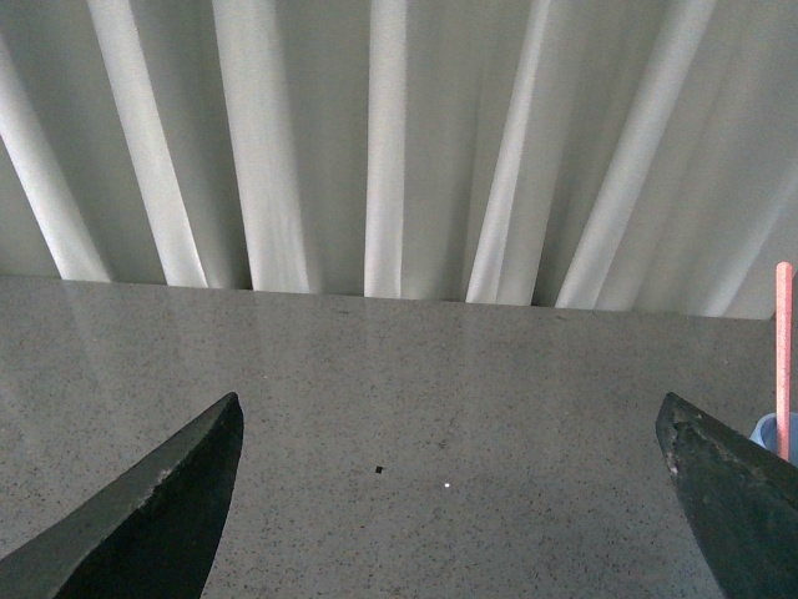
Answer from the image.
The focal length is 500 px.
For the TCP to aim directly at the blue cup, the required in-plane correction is 0.253 m to the right and 0.184 m down.
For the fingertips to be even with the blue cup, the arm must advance 0.180 m.
